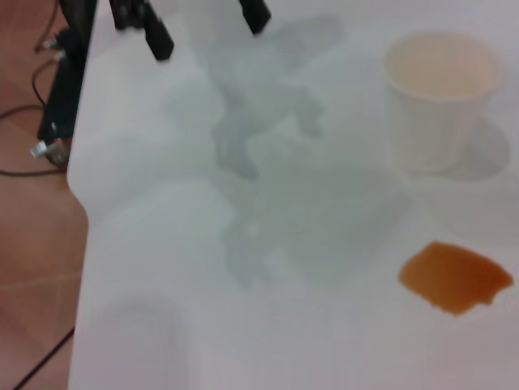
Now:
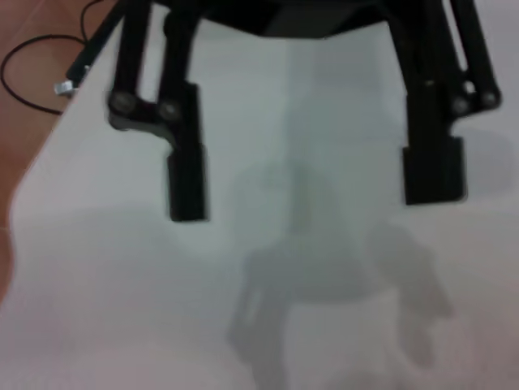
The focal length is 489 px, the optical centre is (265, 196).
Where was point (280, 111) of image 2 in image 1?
[215, 74]
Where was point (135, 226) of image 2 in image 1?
[145, 168]
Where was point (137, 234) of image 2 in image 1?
[148, 171]
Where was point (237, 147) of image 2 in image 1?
[193, 104]
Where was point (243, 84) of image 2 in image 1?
[184, 65]
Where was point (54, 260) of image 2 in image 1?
[103, 200]
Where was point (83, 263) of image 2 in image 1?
[121, 196]
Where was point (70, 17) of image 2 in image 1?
[22, 90]
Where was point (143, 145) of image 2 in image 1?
[132, 123]
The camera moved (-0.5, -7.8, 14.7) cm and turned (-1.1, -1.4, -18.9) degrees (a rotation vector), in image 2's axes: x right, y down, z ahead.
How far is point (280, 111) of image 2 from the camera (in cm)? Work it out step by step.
Same point in image 1: (215, 74)
Lens distortion: small
With the camera's turn undone = (215, 74) rotated by (1.1, 1.4, 18.9) degrees = (270, 57)
Shift in y = 57 - 111 = -54 px
Pixels from centre = 57 - 196 = -139 px
Depth = (focal length * move down - pixels from centre * move ahead) / shift = (489 * (-7.8) - (-139) * 14.7) / (-54) = (-3814.2 - (-2043.3)) / (-54) = -1770.9 / (-54) = 32.8 cm
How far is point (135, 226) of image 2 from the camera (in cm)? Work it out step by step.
Same point in image 1: (145, 168)
Lens distortion: small
With the camera's turn undone = (145, 168) rotated by (1.1, 1.4, 18.9) degrees = (174, 124)
Shift in y = 124 - 226 = -102 px
Pixels from centre = 124 - 196 = -72 px
Depth = (focal length * move down - pixels from centre * move ahead) / shift = (489 * (-7.8) - (-72) * 14.7) / (-102) = (-3814.2 - (-1058.4)) / (-102) = -2755.8 / (-102) = 27.0 cm
